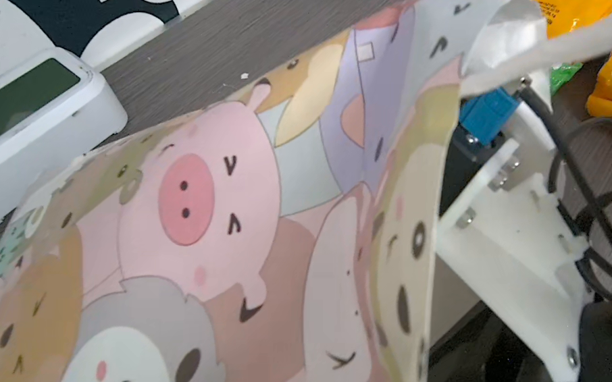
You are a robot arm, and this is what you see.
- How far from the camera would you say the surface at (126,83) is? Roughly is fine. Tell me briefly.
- The depth of the surface at (126,83) is 46 cm.
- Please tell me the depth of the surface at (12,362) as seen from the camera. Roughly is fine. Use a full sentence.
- The surface at (12,362) appears at a camera distance of 22 cm.
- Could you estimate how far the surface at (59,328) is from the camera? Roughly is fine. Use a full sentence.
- Measured from the camera, the surface at (59,328) is 20 cm away.
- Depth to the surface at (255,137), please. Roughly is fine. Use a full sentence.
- The camera's distance to the surface at (255,137) comes out to 17 cm.
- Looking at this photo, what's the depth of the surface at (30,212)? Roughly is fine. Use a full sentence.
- By my estimate, the surface at (30,212) is 26 cm from the camera.
